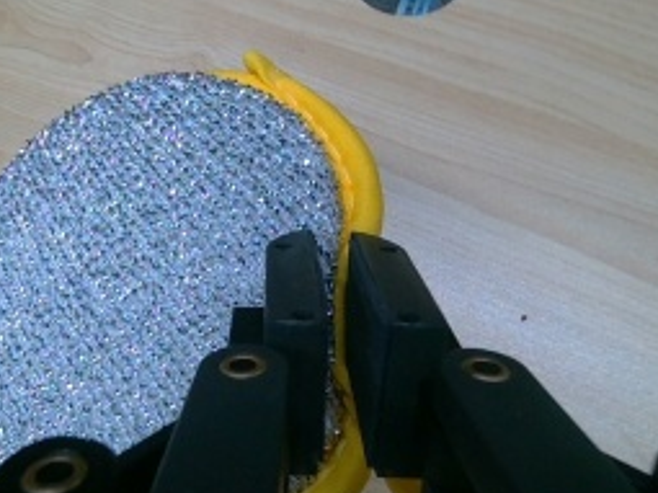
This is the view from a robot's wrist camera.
Tell me how far into the scene the surface at (599, 138) sits, measured from the camera.
approximately 21.7 cm
the surface at (143, 55) vs the surface at (212, 282), which is further away
the surface at (143, 55)
Say the depth of the surface at (135, 65).
approximately 24.0 cm
Which object lies further away from the lens, the surface at (455, 192) or the surface at (357, 352)?
the surface at (455, 192)
How far away from the viewer does the surface at (52, 424) sit?
approximately 10.4 cm
From the surface at (357, 352), how far is the surface at (135, 65)?
approximately 19.8 cm
